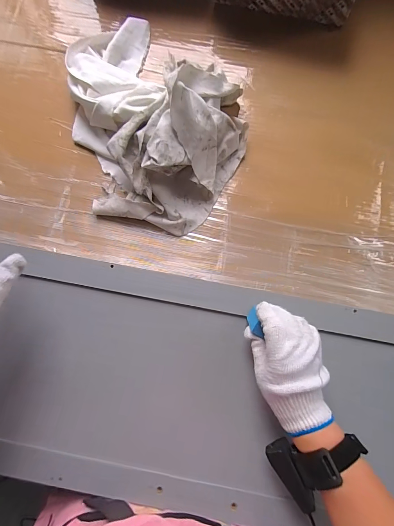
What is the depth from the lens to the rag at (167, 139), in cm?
45.0
